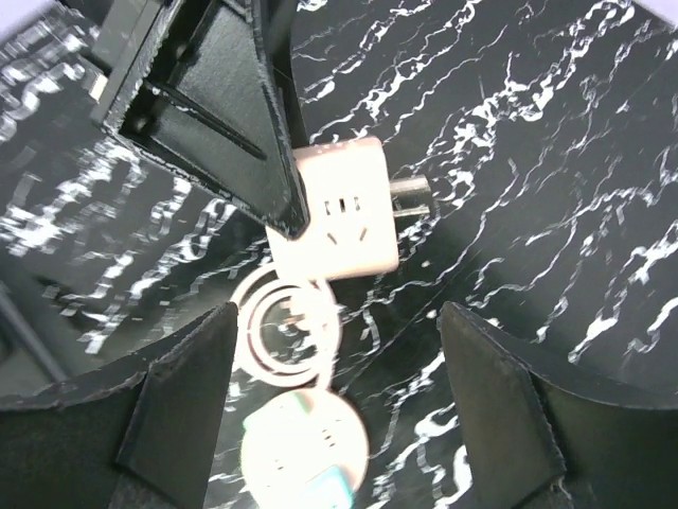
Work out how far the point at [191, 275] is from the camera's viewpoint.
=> 41 centimetres, roughly.
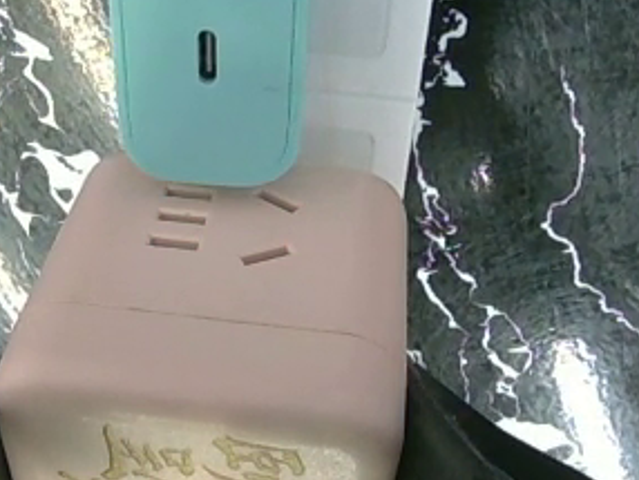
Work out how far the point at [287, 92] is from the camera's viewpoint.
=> 13 centimetres, roughly.
